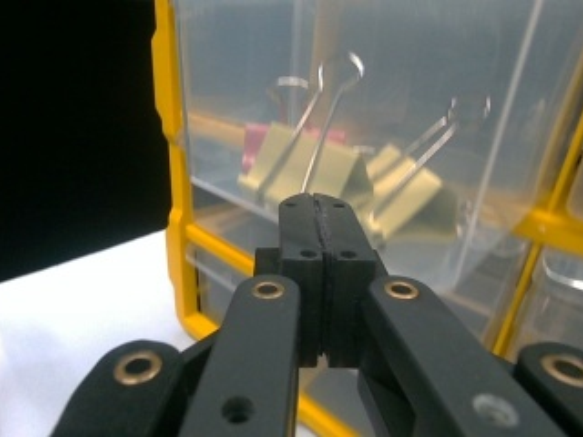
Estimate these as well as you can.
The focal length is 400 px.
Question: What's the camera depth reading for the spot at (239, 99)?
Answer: ~9.9 in

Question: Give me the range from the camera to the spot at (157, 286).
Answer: ~17.8 in

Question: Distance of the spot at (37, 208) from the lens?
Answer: ~25.6 in

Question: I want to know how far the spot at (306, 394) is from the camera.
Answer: ~11.6 in

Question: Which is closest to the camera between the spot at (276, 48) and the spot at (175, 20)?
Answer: the spot at (276, 48)

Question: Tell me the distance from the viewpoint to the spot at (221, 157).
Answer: ~11.0 in

